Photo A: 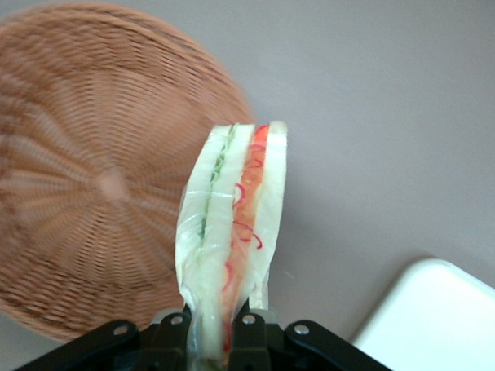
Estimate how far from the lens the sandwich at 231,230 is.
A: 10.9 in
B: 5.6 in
B
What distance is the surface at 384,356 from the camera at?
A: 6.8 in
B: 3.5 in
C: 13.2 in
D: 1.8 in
C
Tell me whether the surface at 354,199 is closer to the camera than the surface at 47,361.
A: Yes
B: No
B
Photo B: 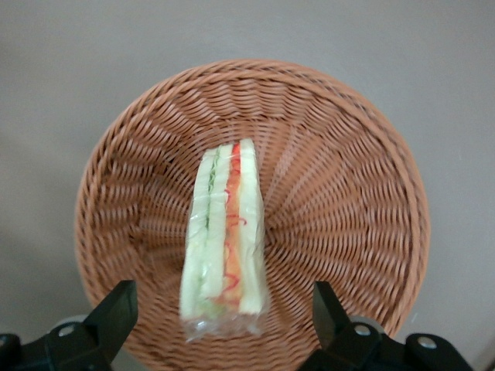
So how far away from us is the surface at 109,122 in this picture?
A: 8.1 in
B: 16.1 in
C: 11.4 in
C
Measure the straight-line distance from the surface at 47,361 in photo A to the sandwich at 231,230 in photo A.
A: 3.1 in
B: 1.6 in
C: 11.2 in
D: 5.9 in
A
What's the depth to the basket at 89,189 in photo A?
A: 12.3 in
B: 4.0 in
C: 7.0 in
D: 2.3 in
A
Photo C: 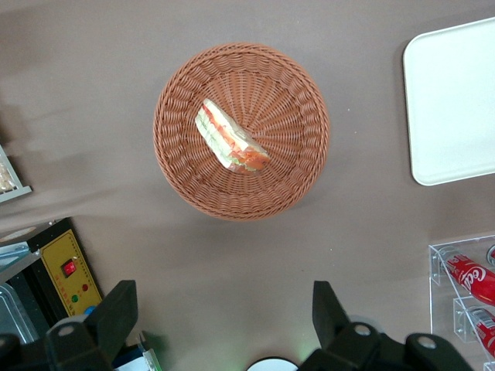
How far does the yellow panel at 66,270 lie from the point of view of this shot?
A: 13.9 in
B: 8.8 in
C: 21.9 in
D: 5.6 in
C
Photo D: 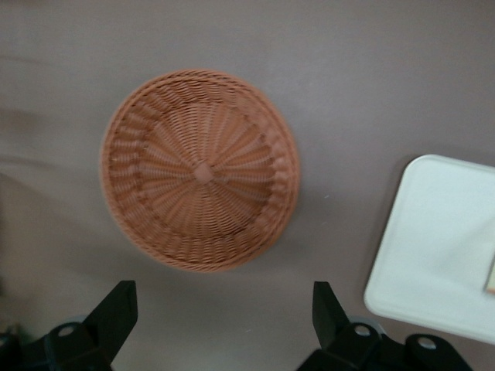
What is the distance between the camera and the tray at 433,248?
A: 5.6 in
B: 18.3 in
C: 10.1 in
B
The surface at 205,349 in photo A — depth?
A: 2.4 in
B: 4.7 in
B
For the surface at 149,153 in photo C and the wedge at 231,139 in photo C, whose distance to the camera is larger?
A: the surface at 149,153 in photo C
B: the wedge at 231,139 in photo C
A
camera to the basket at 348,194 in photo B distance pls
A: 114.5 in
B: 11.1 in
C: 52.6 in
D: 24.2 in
B
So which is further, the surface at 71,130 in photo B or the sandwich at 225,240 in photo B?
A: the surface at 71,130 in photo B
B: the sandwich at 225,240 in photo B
A
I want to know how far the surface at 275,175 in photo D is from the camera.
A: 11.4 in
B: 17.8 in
B
